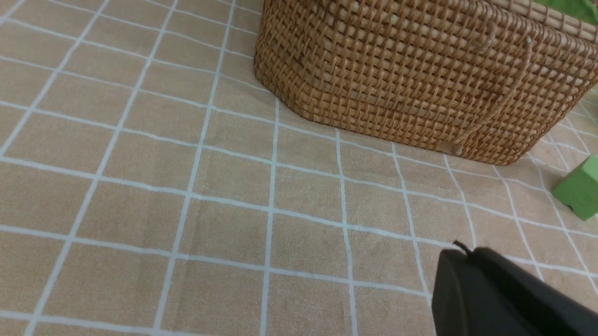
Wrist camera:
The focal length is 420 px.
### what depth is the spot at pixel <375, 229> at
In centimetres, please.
27.3 cm.

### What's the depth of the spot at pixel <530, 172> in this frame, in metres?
0.398 m.

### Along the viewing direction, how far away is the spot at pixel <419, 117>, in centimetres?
31.2 cm.

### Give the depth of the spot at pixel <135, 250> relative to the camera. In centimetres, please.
20.3 cm.

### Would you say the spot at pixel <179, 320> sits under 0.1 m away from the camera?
No.

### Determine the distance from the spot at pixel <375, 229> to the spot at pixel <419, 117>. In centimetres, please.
9.5 cm.

